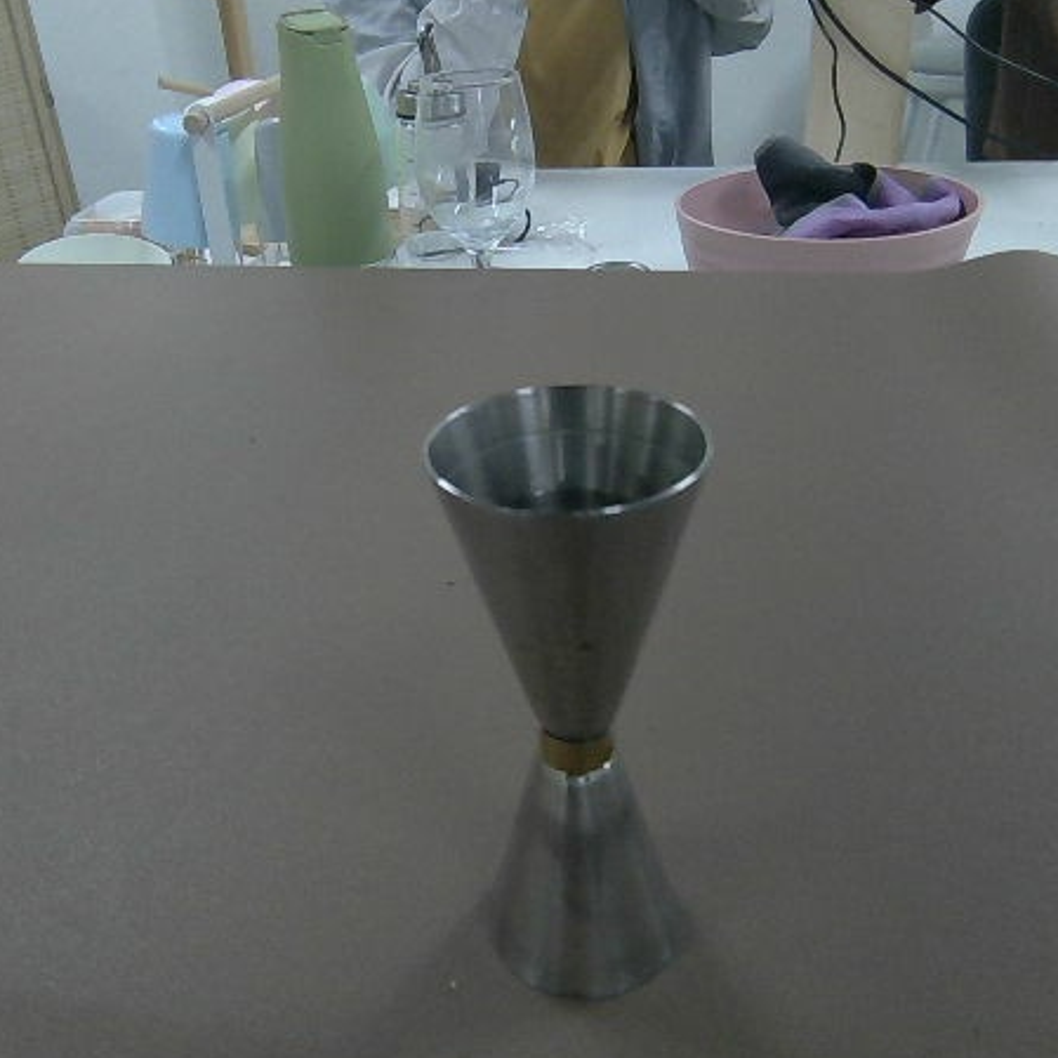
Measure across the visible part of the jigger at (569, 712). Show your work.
Real size: about 12.4 cm
Edge pixels: (569, 387), (569, 995)
Apparent size = 995 - 387 = 608 px
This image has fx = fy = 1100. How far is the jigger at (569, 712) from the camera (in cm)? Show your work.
Depth = focal length * real size / apparent size = 1100 * 12.4 / 608 = 22.4 cm
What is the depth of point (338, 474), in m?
0.429
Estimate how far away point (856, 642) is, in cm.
31.5
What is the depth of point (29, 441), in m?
0.477
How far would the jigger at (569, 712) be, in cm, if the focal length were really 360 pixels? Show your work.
Depth = focal length * real size / apparent size = 360 * 12.4 / 608 = 7.3 cm
